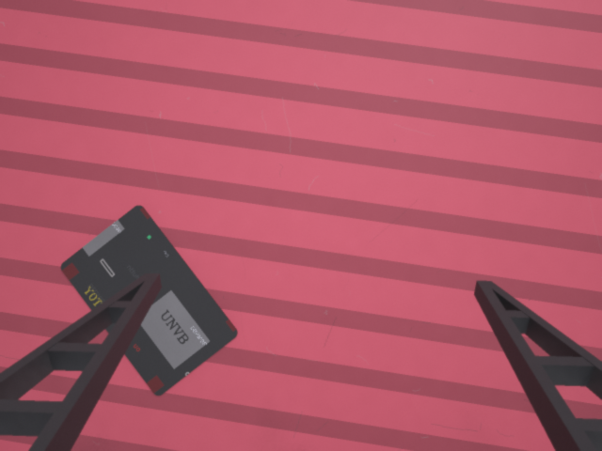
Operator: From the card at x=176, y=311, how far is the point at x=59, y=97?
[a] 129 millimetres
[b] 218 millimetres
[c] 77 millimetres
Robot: a
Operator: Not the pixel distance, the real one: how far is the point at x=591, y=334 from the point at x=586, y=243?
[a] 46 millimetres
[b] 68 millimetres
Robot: a
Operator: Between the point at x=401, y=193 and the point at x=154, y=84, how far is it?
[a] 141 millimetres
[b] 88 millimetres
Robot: a
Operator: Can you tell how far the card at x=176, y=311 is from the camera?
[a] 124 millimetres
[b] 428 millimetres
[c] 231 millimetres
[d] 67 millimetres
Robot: c
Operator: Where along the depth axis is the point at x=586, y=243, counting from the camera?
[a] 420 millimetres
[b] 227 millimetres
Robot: b
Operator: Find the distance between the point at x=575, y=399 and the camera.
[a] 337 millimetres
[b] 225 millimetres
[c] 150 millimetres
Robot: b
